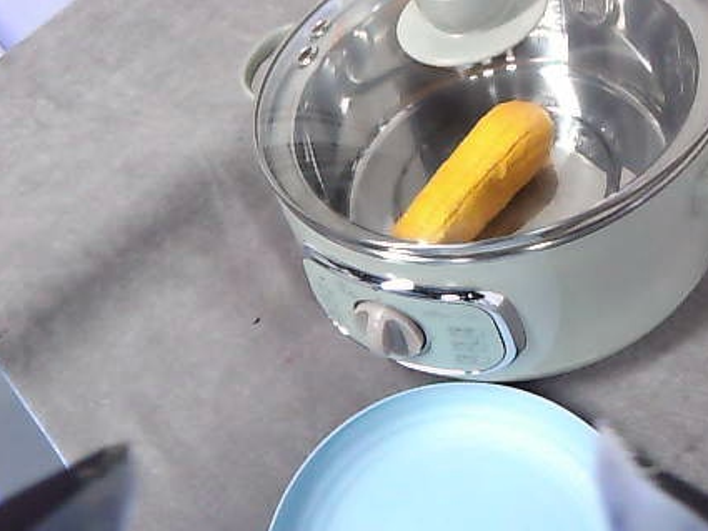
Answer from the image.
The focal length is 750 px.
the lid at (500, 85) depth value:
480 mm
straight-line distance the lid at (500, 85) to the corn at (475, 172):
98 mm
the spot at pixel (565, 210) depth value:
451 mm
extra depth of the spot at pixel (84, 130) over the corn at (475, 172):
277 mm
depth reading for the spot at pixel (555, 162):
468 mm
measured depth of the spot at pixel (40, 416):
515 mm
